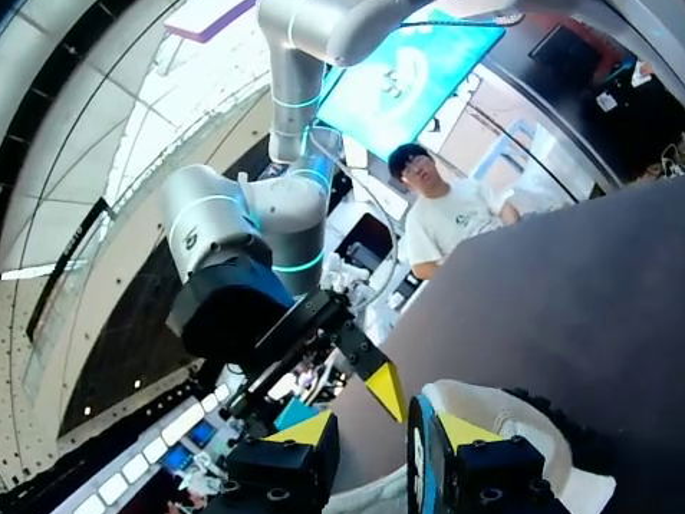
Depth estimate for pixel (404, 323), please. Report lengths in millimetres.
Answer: Pixel (404, 323) is at a depth of 883 mm.
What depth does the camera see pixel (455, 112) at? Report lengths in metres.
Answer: Looking through the camera, pixel (455, 112) is about 3.400 m away.
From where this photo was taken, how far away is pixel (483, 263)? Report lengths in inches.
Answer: From where the picture was taken, pixel (483, 263) is about 23.7 in away.
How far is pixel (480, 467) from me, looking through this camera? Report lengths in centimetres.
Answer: The range from the camera to pixel (480, 467) is 5.8 cm.
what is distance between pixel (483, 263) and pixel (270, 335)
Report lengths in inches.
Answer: The distance from pixel (483, 263) to pixel (270, 335) is 20.6 in.
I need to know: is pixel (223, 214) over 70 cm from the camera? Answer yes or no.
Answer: no
